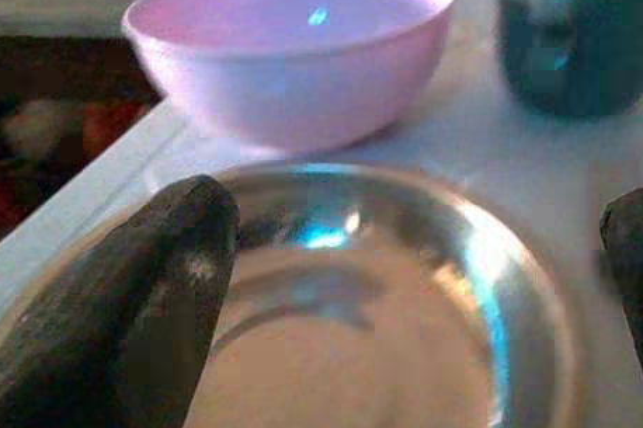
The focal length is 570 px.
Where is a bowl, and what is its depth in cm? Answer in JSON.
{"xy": [252, 80], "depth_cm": 20.6}
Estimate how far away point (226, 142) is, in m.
0.27
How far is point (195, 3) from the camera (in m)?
0.28
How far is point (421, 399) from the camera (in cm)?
15.1
